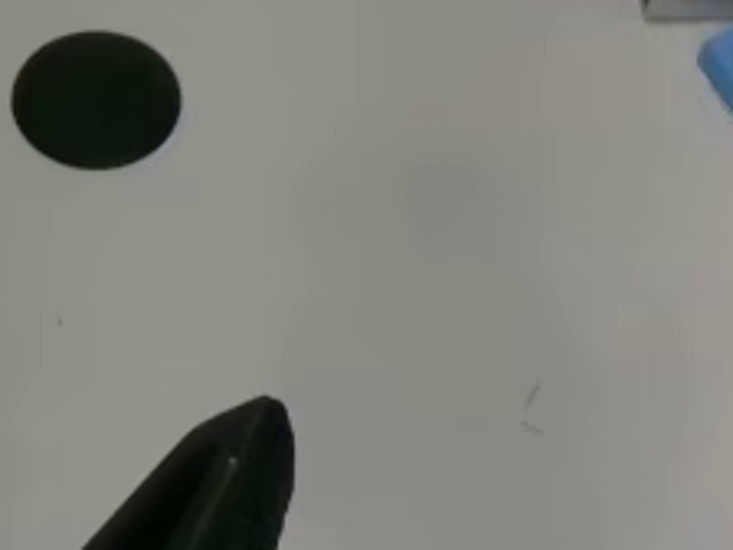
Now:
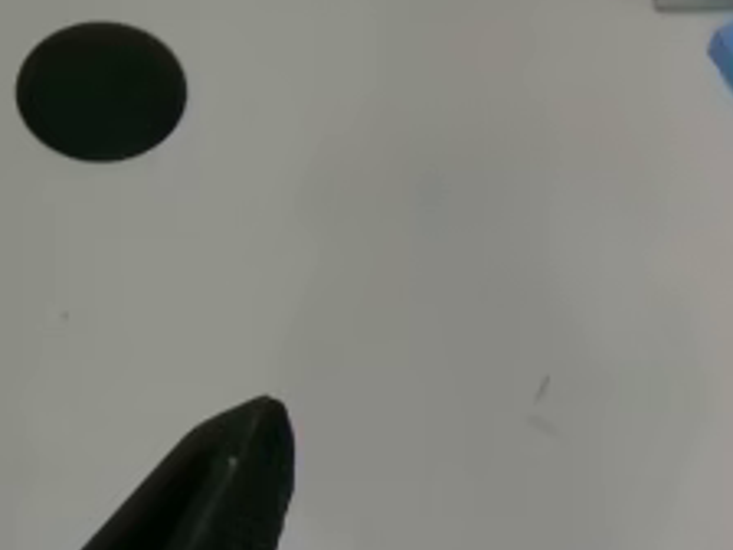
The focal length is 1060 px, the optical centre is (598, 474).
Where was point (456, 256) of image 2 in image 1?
[448, 264]
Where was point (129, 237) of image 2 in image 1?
[123, 244]
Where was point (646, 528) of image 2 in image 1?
[636, 533]
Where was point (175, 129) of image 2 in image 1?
[169, 137]
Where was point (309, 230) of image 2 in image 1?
[302, 238]
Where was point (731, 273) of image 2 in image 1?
[720, 280]
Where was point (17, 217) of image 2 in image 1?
[12, 225]
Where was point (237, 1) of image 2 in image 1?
[230, 11]
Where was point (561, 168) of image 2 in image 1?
[552, 176]
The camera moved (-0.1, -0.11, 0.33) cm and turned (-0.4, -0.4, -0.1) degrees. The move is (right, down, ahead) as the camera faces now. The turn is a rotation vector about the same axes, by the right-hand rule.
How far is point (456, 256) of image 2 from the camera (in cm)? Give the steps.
In image 1: (448, 264)
Lens distortion: small
With the camera's turn undone = (448, 264) rotated by (0.4, 0.4, 0.1) degrees = (456, 256)
Disparity in x = 456 - 456 = 0 px, too small to triangulate
Depth by eye ~ 39.5 cm
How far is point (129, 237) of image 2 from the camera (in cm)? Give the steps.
In image 1: (123, 244)
Lens distortion: small
With the camera's turn undone = (123, 244) rotated by (0.4, 0.4, 0.1) degrees = (132, 236)
Disparity in x = 132 - 129 = 3 px, too small to triangulate
Depth by eye ~ 37.4 cm
